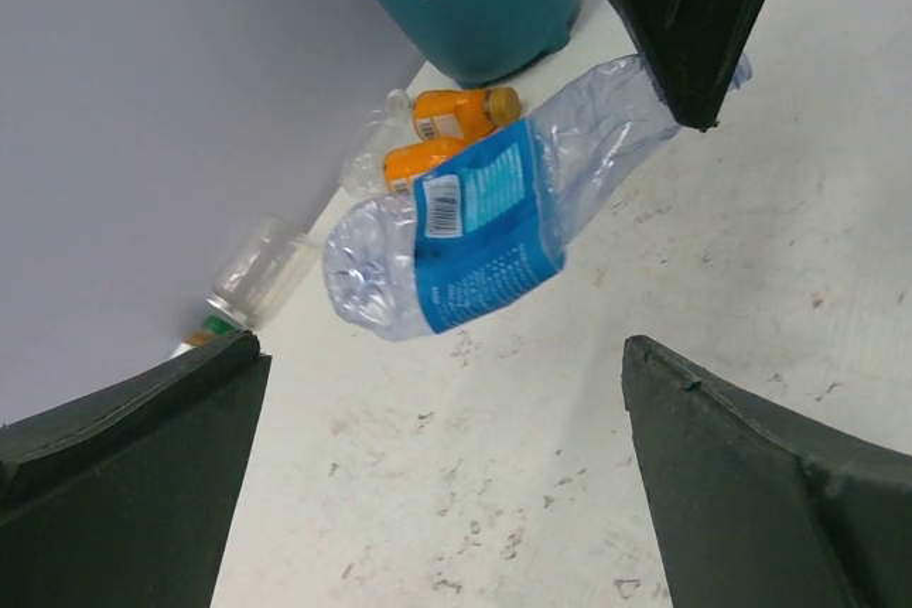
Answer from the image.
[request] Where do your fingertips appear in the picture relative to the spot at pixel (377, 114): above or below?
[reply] Below
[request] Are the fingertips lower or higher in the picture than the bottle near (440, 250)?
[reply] Lower
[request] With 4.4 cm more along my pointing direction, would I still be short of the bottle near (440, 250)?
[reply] Yes
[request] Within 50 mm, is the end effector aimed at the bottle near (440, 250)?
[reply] No
